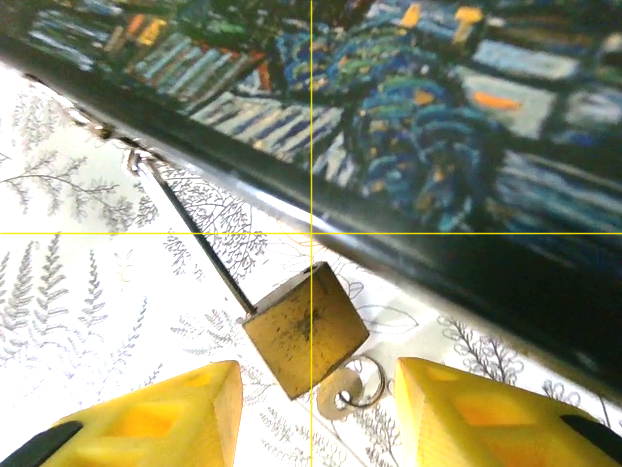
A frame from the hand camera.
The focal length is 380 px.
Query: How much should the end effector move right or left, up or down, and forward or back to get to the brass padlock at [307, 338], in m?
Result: left 0.003 / up 0.007 / forward 0.006
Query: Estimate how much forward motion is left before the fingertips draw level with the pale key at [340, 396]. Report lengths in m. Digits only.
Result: 0.013
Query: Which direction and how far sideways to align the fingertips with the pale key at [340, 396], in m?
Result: right 0.007
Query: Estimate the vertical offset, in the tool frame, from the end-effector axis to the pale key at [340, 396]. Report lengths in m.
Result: down 0.021
